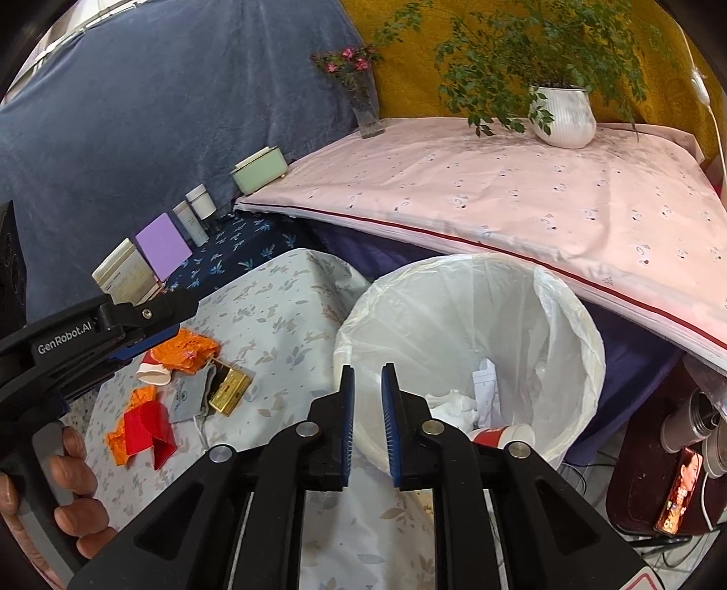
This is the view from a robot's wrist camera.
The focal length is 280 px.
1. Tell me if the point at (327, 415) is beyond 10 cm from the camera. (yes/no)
No
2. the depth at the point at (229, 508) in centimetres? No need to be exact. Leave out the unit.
5
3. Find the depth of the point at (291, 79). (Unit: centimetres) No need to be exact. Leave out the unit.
82
